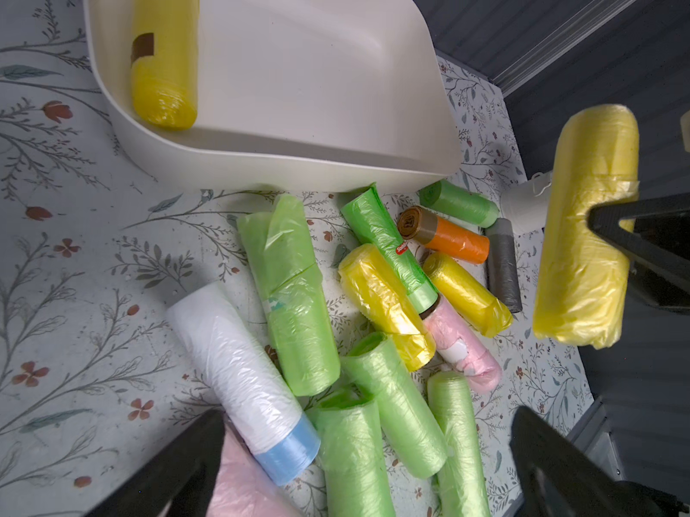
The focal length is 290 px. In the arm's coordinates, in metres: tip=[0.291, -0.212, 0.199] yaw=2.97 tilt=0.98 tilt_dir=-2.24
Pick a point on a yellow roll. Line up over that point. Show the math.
Yellow roll: at (582, 273)
Spot straight below the gripper: (248, 395)
Gap right in the image ~ 0.157 m
Gap up in the image ~ 0.069 m
Image right, in the arm's axes = (cos(yaw), sin(yaw)) = (cos(2.97), sin(2.97)) = (-0.985, 0.171)
Image up, in the arm's axes = (-sin(yaw), cos(yaw)) = (-0.171, -0.985)
Move = gap right * image right + gap up * image up = 0.157 * (-0.985, 0.171) + 0.069 * (-0.171, -0.985) = (-0.166, -0.041) m
New position = tip + move = (0.291, -0.212) + (-0.166, -0.041) = (0.125, -0.253) m
Distance to move = sqrt((-0.166)**2 + (-0.041)**2) = 0.171 m
Lined up to begin with (within 0.02 m)? 0.171 >= 0.02, so no
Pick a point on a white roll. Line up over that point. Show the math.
White roll: at (243, 378)
Spot straight below the gripper: (248, 395)
Gap right in the image ~ -0.005 m
Gap up in the image ~ 0.011 m
Image right, in the arm's axes = (cos(yaw), sin(yaw)) = (cos(2.97), sin(2.97)) = (-0.985, 0.171)
Image up, in the arm's axes = (-sin(yaw), cos(yaw)) = (-0.171, -0.985)
Move = gap right * image right + gap up * image up = -0.005 * (-0.985, 0.171) + 0.011 * (-0.171, -0.985) = (0.003, -0.012) m
New position = tip + move = (0.291, -0.212) + (0.003, -0.012) = (0.294, -0.224) m
Distance to move = sqrt(0.003**2 + (-0.012)**2) = 0.012 m
Lined up to begin with (within 0.02 m)? 0.012 < 0.02, so yes
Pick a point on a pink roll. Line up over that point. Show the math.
Pink roll: at (462, 349)
Spot straight below the gripper: (248, 395)
Gap right in the image ~ 0.238 m
Gap up in the image ~ 0.036 m
Image right, in the arm's axes = (cos(yaw), sin(yaw)) = (cos(2.97), sin(2.97)) = (-0.985, 0.171)
Image up, in the arm's axes = (-sin(yaw), cos(yaw)) = (-0.171, -0.985)
Move = gap right * image right + gap up * image up = 0.238 * (-0.985, 0.171) + 0.036 * (-0.171, -0.985) = (-0.241, 0.005) m
New position = tip + move = (0.291, -0.212) + (-0.241, 0.005) = (0.050, -0.207) m
Distance to move = sqrt((-0.241)**2 + 0.005**2) = 0.241 m
Lined up to begin with (within 0.02 m)? 0.241 >= 0.02, so no
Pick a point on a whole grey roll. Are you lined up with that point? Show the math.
Whole grey roll: at (502, 268)
Spot straight below the gripper: (248, 395)
Gap right in the image ~ 0.370 m
Gap up in the image ~ 0.156 m
Image right, in the arm's axes = (cos(yaw), sin(yaw)) = (cos(2.97), sin(2.97)) = (-0.985, 0.171)
Image up, in the arm's axes = (-sin(yaw), cos(yaw)) = (-0.171, -0.985)
Move = gap right * image right + gap up * image up = 0.370 * (-0.985, 0.171) + 0.156 * (-0.171, -0.985) = (-0.391, -0.090) m
New position = tip + move = (0.291, -0.212) + (-0.391, -0.090) = (-0.100, -0.302) m
Distance to move = sqrt((-0.391)**2 + (-0.090)**2) = 0.401 m
Lined up (within 0.02 m)? 0.401 >= 0.02, so no
